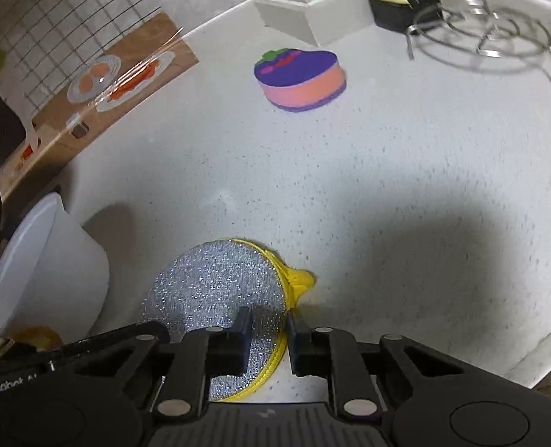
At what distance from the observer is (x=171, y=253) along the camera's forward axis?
0.24m

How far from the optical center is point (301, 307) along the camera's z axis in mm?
174

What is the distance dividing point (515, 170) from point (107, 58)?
0.57 meters

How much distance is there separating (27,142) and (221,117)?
0.43 meters

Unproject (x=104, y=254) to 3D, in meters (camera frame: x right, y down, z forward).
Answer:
(-0.157, 0.027, 0.262)

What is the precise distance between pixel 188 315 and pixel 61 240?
4.91 inches

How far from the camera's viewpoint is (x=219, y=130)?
321 millimetres

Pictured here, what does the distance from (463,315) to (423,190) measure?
0.274 ft

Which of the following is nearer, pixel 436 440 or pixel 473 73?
pixel 436 440

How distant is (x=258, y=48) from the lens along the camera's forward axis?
0.43 metres

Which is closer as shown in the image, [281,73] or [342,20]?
[281,73]

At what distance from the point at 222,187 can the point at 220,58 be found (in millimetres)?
320

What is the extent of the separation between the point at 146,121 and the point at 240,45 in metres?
0.20

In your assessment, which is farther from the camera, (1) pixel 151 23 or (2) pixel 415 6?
(1) pixel 151 23

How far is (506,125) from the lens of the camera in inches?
7.24

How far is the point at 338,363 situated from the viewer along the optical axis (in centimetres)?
7.3

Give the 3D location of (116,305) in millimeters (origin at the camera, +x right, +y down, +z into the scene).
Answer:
(-131, 66, 234)

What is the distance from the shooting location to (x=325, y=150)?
23.9cm

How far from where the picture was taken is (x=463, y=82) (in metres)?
0.23

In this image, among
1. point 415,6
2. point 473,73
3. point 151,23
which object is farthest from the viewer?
point 151,23

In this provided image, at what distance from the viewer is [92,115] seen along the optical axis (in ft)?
1.57

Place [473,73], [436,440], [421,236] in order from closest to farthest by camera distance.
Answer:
[436,440]
[421,236]
[473,73]

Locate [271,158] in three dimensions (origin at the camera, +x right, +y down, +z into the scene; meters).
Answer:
(-0.003, -0.054, 0.259)
